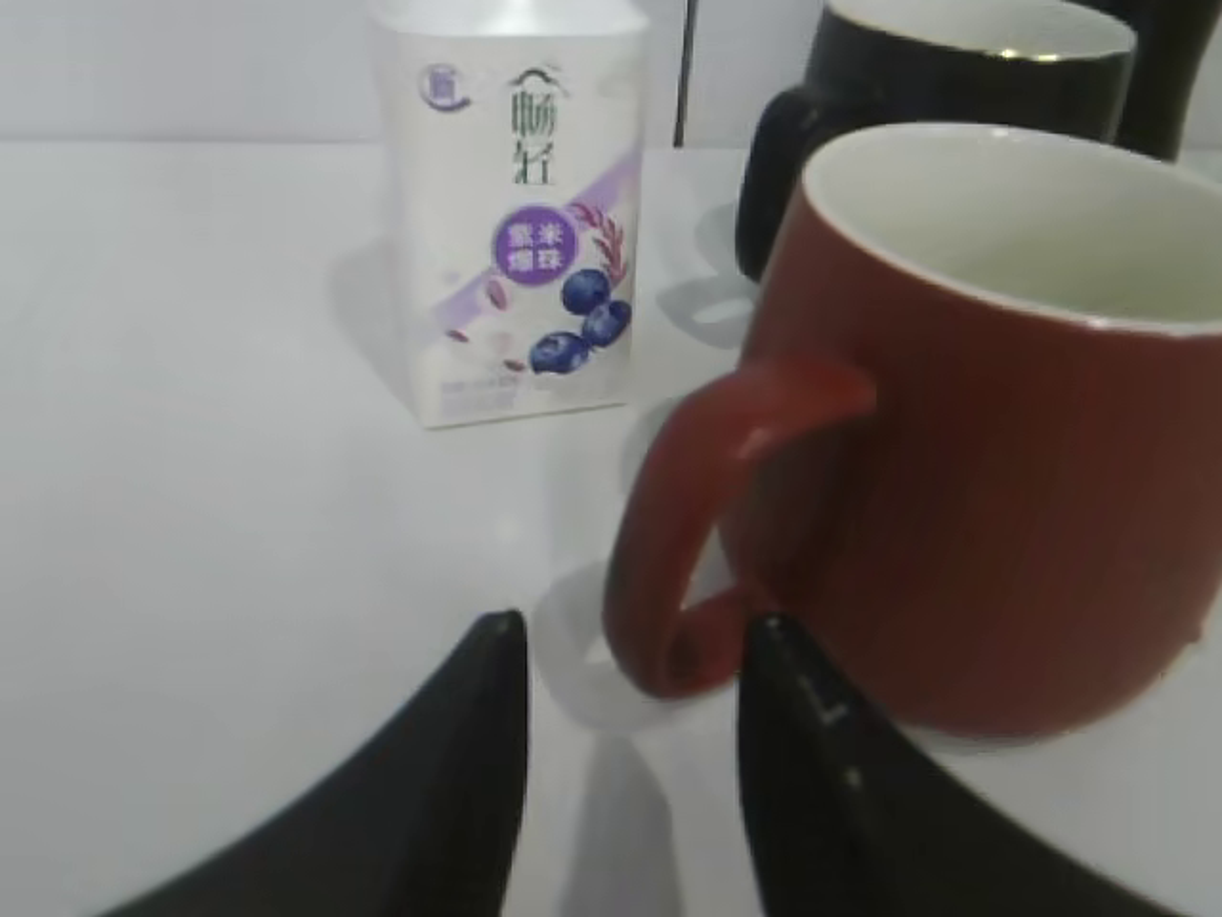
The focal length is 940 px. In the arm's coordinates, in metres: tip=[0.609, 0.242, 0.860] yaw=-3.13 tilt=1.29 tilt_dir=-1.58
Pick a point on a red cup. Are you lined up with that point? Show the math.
Red cup: at (995, 423)
Going straight down, the gripper lands at: (608, 865)
Error right in the image ~ 0.046 m
Error up in the image ~ 0.026 m
Image right, in the arm's axes = (cos(yaw), sin(yaw)) = (cos(-3.13), sin(-3.13)) = (-1.000, -0.012)
Image up, in the arm's axes = (-sin(yaw), cos(yaw)) = (0.012, -1.000)
Move = error right * image right + error up * image up = 0.046 * (-1.000, -0.012) + 0.026 * (0.012, -1.000) = (-0.046, -0.027) m
New position = tip + move = (0.609, 0.242) + (-0.046, -0.027) = (0.563, 0.215) m
Length of the move = sqrt((-0.046)**2 + (-0.027)**2) = 0.053 m
Lined up (within 0.02 m)? 0.053 >= 0.02, so no
